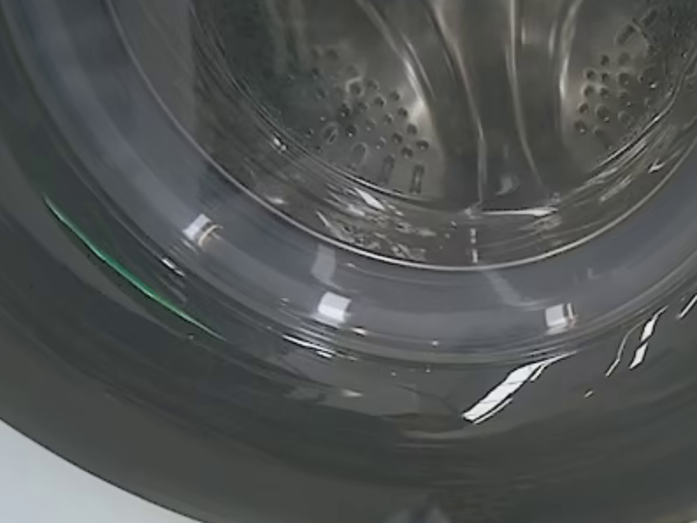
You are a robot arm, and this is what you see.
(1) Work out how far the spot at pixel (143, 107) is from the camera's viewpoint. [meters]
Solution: 0.381 meters.
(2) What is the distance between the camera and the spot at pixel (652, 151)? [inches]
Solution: 14.5 inches.
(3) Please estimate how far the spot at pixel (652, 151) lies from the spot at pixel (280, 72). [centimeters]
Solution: 15.7 centimeters.
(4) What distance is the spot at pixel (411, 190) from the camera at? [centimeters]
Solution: 40.5 centimeters.
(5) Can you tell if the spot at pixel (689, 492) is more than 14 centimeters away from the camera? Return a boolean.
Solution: True
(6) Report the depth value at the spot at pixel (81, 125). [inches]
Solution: 14.6 inches.
